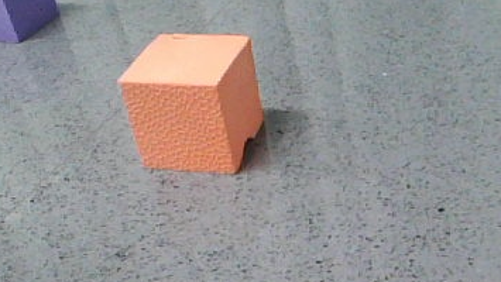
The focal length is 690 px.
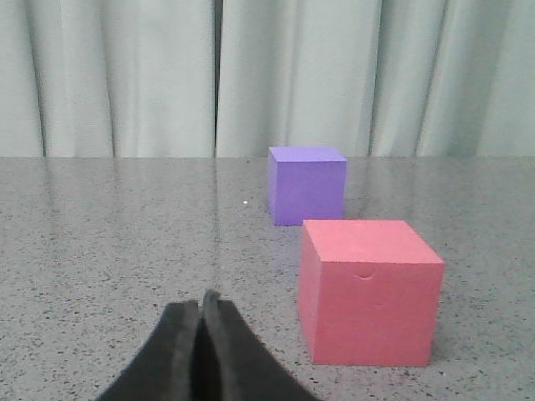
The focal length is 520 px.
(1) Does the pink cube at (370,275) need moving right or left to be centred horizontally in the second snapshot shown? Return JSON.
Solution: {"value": "left"}
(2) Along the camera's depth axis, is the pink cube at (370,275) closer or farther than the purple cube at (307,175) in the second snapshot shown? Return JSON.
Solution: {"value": "closer"}
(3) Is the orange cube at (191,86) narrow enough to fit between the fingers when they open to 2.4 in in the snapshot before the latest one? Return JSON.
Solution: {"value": false}
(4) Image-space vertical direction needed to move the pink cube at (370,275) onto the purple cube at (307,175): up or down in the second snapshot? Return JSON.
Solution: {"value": "up"}
